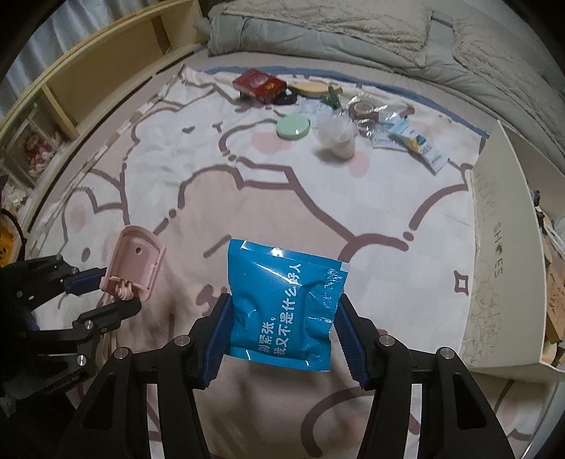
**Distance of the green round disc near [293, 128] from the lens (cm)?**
The green round disc near [293, 128] sits about 28.4 cm away.

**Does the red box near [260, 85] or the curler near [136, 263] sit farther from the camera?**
The red box is further away.

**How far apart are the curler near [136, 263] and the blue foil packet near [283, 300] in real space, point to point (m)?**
Just about 0.107 m.

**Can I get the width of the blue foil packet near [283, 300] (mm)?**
Best guess: 52 mm.

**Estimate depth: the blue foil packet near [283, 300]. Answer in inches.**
I'd say 4.0 in.

